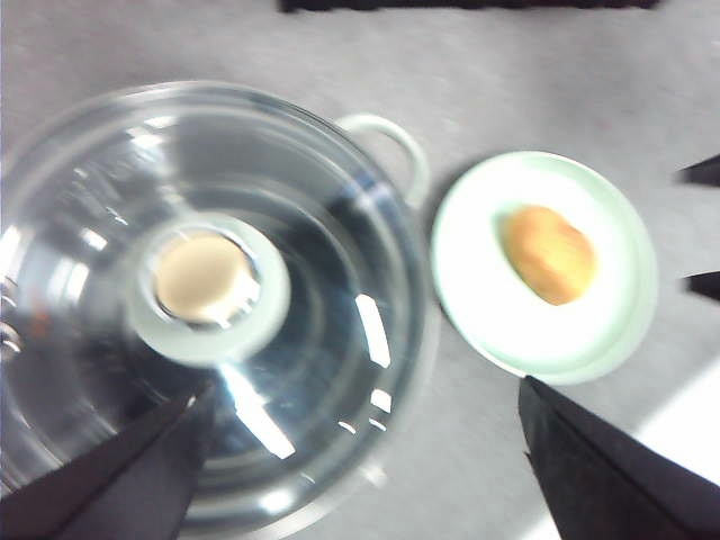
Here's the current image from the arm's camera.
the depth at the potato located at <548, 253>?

42.5 centimetres

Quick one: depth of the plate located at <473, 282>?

45.1 centimetres

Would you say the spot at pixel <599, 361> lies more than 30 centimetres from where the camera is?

yes

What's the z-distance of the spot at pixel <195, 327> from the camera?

21.6 centimetres

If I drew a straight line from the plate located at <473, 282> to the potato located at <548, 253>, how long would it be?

6.8 centimetres

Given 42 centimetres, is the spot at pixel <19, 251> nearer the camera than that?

yes

